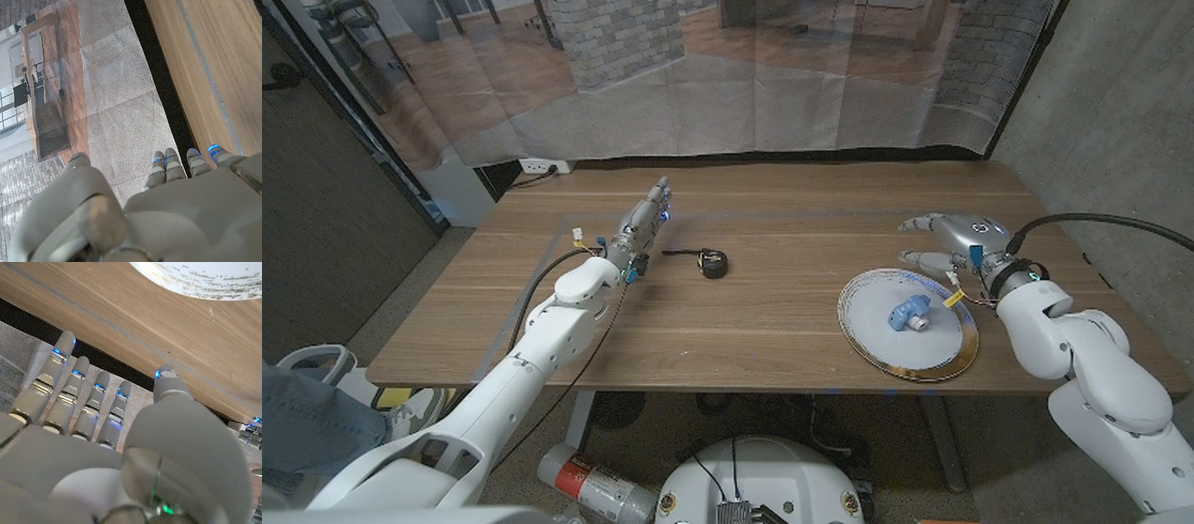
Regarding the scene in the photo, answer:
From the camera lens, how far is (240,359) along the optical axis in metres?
0.370

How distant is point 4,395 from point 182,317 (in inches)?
22.01

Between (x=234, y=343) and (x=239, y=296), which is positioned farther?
(x=234, y=343)

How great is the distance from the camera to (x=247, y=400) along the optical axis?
0.575 meters

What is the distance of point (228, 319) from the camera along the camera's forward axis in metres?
0.274

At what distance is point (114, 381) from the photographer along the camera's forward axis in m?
0.642

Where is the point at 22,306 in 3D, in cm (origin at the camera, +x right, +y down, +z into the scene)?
(-36.3, -27.0, 49.7)

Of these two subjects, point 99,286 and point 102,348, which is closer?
point 99,286

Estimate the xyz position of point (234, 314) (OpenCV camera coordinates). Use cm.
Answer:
(14.6, -10.5, 26.1)

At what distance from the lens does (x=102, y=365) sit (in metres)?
0.645

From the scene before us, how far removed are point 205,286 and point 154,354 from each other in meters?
0.269

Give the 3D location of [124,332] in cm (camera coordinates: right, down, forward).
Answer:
(-2.1, -14.7, 42.6)

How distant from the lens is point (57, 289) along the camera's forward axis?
346mm

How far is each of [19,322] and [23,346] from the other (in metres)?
0.100

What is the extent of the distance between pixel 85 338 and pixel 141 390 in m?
0.296

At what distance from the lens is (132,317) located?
0.355m

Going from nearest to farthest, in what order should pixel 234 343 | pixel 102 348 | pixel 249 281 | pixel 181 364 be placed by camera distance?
1. pixel 249 281
2. pixel 234 343
3. pixel 181 364
4. pixel 102 348

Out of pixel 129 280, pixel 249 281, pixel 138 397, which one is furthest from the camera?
pixel 138 397

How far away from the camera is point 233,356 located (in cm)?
36.5

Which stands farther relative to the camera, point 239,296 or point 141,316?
point 141,316

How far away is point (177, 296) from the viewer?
26.2cm

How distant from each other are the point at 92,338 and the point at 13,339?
0.860 ft

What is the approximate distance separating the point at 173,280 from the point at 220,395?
1.665 ft
